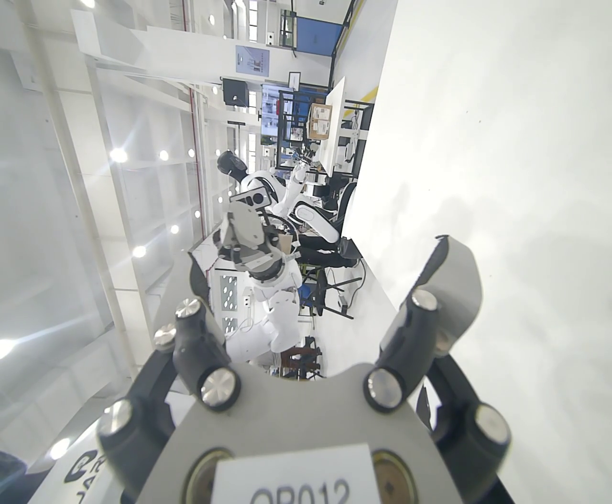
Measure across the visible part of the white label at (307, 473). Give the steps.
True span ≈ 3.2 cm
Endpoints: (215, 473), (374, 473)
Apparent span = 374 - 215 = 159 px
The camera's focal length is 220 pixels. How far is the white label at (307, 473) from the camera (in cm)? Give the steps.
Distance from the camera = focal length · true span / apparent span = 220 · 3.2 / 159 = 4.4 cm
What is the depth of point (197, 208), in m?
6.311
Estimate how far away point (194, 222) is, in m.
6.282
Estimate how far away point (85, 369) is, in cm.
419.7
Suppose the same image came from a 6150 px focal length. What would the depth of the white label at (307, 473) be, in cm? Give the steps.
Distance from the camera = focal length · true span / apparent span = 6150 · 3.2 / 159 = 123.8 cm
